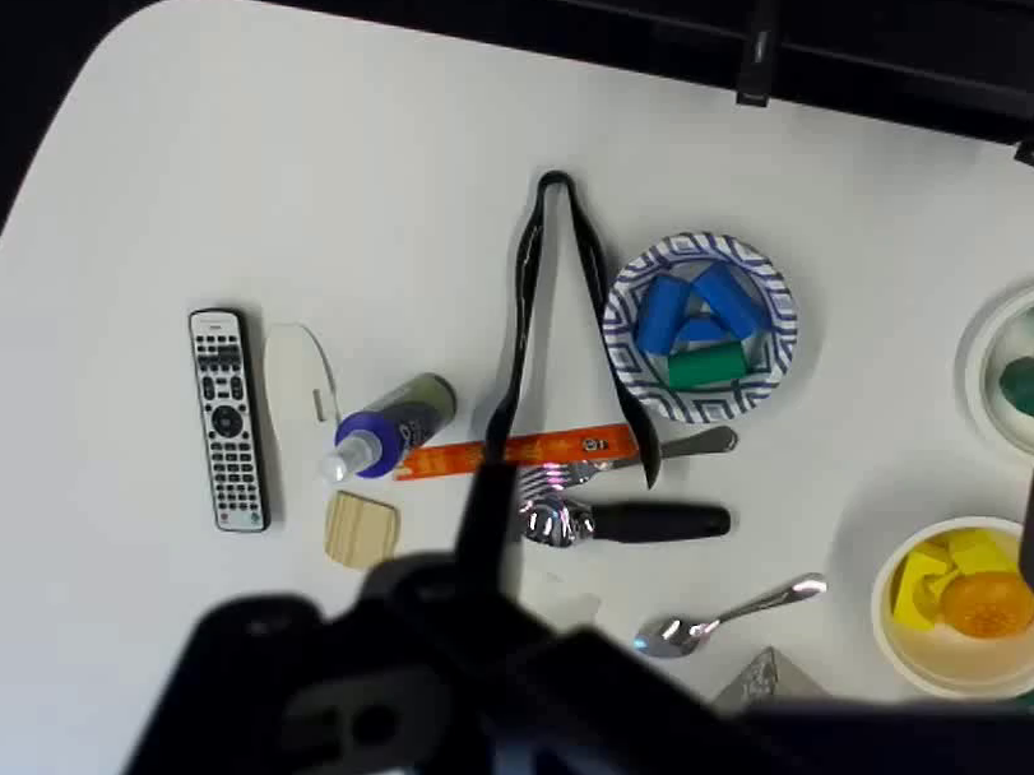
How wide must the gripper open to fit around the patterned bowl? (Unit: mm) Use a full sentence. The patterned bowl is approximately 149 mm in width.
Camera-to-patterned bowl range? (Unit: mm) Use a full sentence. From the lens, the patterned bowl is about 753 mm away.
